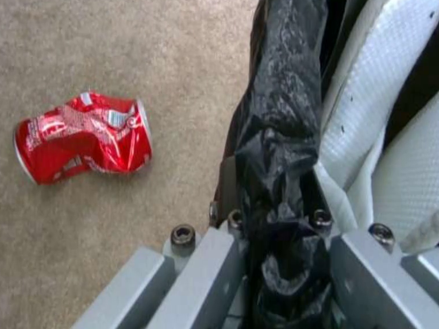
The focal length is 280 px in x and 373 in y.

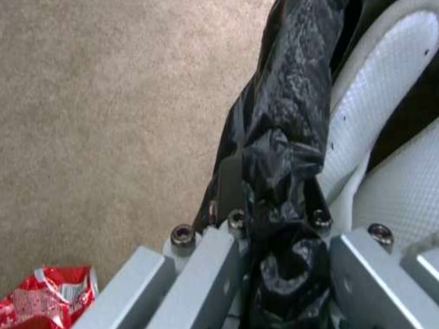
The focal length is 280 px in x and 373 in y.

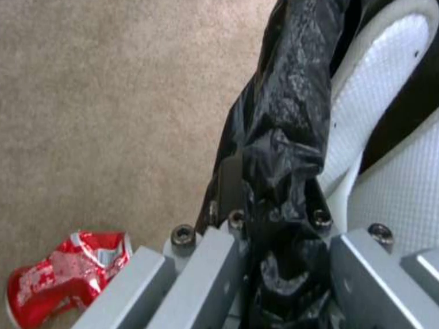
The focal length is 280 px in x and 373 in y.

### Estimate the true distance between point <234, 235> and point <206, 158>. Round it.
35 centimeters

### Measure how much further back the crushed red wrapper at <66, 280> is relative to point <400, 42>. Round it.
17 centimeters

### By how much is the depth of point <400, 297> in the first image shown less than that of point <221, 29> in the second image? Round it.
55 centimeters

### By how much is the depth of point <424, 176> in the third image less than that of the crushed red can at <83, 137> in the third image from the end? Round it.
12 centimeters

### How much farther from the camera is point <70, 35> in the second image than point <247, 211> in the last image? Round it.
43 centimeters

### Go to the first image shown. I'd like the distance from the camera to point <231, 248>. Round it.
9 centimeters

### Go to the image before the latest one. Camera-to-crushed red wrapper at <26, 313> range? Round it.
32 centimeters

